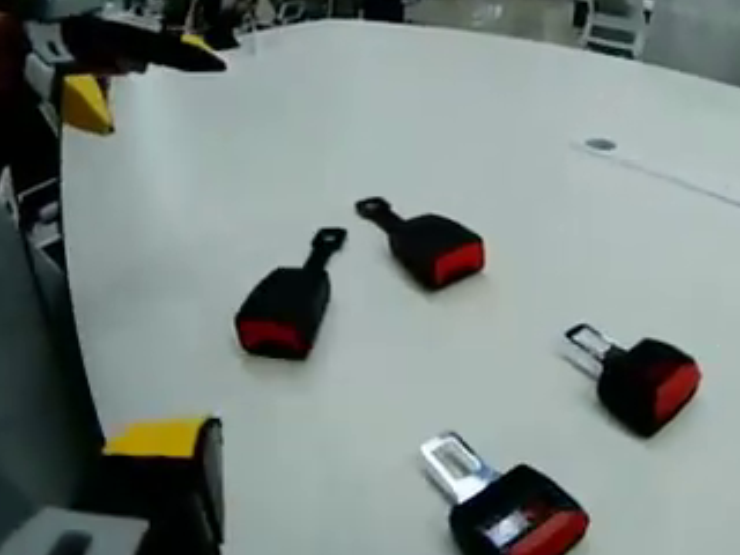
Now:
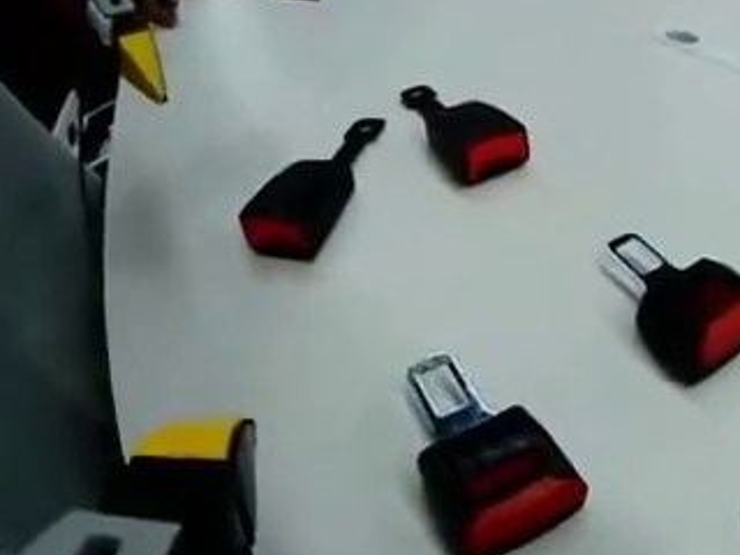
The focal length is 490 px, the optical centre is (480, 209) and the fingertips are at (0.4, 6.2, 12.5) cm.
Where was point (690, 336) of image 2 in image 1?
[643, 399]
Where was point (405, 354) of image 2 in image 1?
[410, 435]
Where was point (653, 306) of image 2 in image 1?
[609, 380]
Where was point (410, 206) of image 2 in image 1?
[384, 309]
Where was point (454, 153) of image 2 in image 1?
[418, 261]
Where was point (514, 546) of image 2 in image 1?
out of view
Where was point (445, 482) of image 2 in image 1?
[473, 530]
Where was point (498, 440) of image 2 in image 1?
[512, 492]
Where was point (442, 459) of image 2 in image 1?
[470, 512]
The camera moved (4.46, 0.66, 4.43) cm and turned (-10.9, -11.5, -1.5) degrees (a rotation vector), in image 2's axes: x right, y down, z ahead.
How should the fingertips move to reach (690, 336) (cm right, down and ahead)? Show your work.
Same point in image 1: (643, 399)
Lens distortion: large, but it has little effect on this depth
Corrected for the turn = (643, 399) rotated by (10.9, 11.5, 1.5) degrees = (744, 315)
Parallax in x = 744 - 690 = 54 px
Pixels from centre = 744 - 480 = 264 px
Depth = (focal length * move right - pixels from centre * move ahead) / parallax = (490 * 4.46 - 264 * 4.43) / 54 = (2185.4 - 1169.52) / 54 = 1015.88 / 54 = 18.8 cm
Right of the camera ~ 8.9 cm
Down from the camera ~ 5.4 cm
Offset = (right, down, depth) - fingertips = (8.9, 5.4, 18.8) - (0.4, 6.2, 12.5) = (8.5, -0.8, 6.3) cm
If I closed now, would that point be between the fingertips? no
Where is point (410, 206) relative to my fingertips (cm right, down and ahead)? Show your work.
Same point in image 1: (384, 309)
Lens distortion: small
Corrected for the turn = (384, 309) rotated by (10.9, 11.5, 1.5) degrees = (483, 212)
Parallax in x = 483 - 410 = 73 px
Pixels from centre = 483 - 480 = 3 px
Depth = (focal length * move right - pixels from centre * move ahead) / parallax = (490 * 4.46 - 3 * 4.43) / 73 = (2185.4 - 13.29) / 73 = 2172.11 / 73 = 29.8 cm
Right of the camera = (x - centre x) * depth / focal length = (410 - 480) * 29.8 / 490 = -4.3 cm
Down from the camera = (y - centre y) * depth / focal length = (206 - 209) * 29.8 / 490 = -0.2 cm
Offset = (right, down, depth) - fingertips = (-4.3, -0.2, 29.8) - (0.4, 6.2, 12.5) = (-4.7, -6.4, 17.3) cm
If I closed now, would that point be between the fingertips? no
